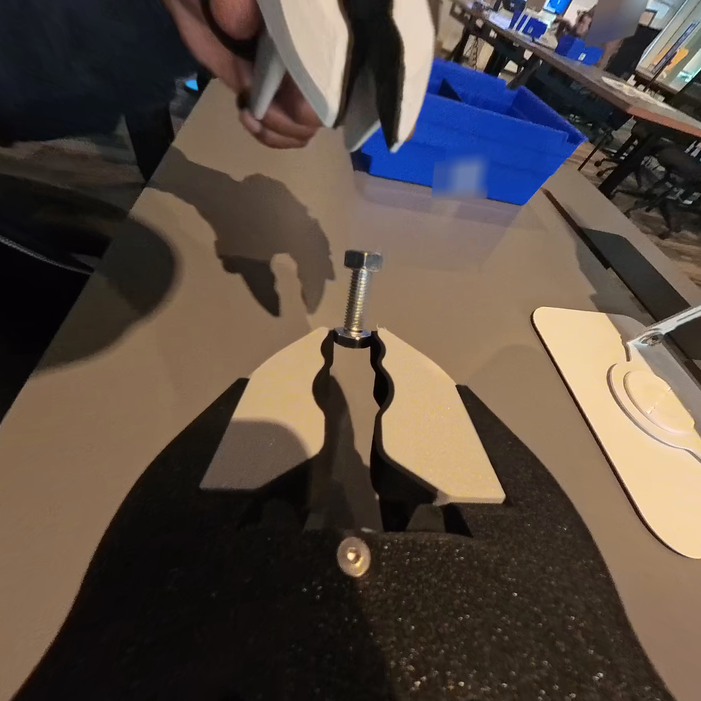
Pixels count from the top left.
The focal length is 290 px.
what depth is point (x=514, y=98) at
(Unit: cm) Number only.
51.0
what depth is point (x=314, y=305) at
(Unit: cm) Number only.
25.3
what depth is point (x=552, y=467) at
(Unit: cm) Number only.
21.6
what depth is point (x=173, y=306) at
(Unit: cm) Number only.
22.0
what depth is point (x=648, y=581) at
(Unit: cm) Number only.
18.5
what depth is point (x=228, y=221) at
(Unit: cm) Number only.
28.9
